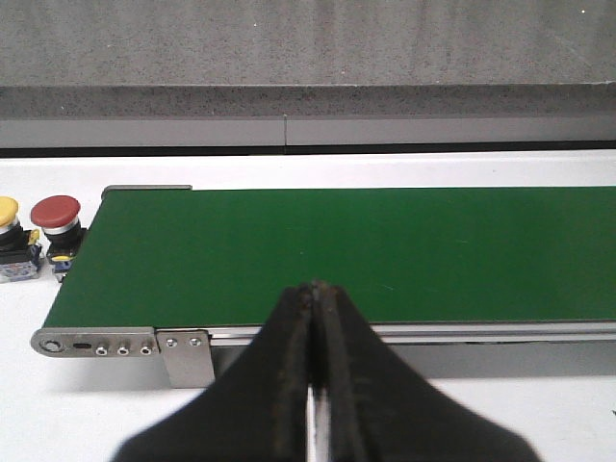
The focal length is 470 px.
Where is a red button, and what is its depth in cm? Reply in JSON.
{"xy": [56, 211], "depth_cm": 39.4}
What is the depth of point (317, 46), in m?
0.611
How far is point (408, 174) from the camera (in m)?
0.572
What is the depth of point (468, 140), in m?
0.604
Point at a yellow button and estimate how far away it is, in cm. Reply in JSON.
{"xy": [10, 206], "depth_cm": 40.0}
